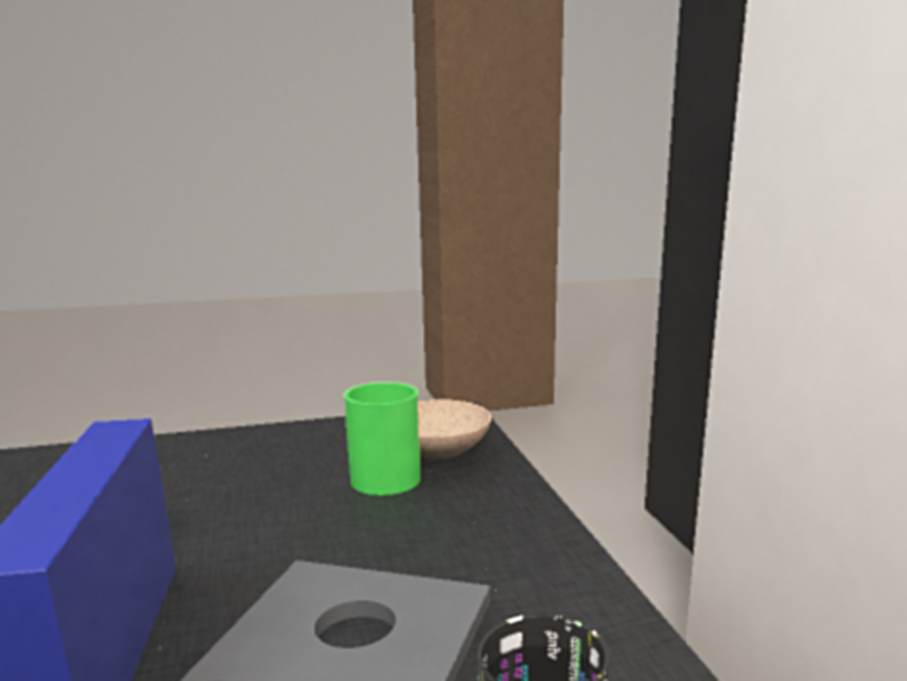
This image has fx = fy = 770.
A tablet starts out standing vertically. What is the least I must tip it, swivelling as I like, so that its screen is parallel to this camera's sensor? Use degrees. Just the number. 14
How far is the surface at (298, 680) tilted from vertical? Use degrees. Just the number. 90
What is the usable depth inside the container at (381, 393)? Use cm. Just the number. 7.2
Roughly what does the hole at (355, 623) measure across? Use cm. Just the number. 4.8
